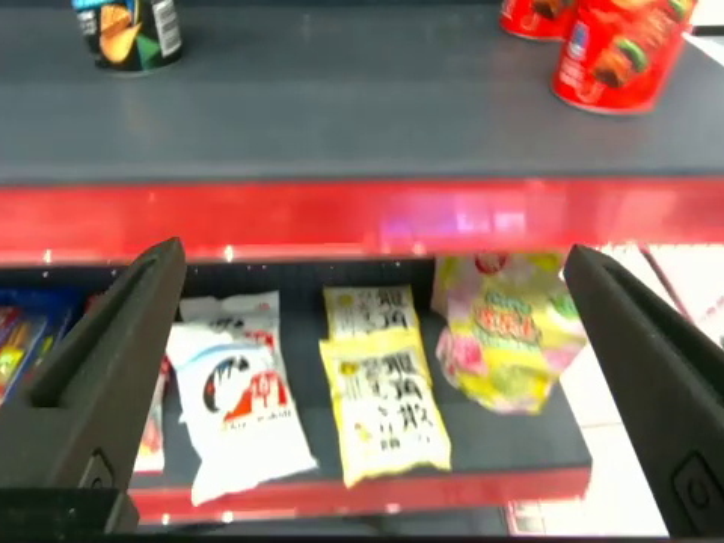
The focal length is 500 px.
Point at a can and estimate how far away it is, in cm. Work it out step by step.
Location: (622, 47)
Endpoints: (571, 33), (673, 65)
Size in pixels = √((673 − 571)² + (65 − 33)²) = 107 px
Physical size ≈ 6.5 cm
Distance from the camera = focal length × physical size / size in pixels = 500 × 6.5 / 107 = 30.4 cm
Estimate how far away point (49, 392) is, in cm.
8.3
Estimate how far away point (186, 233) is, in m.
0.264
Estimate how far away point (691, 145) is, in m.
0.292
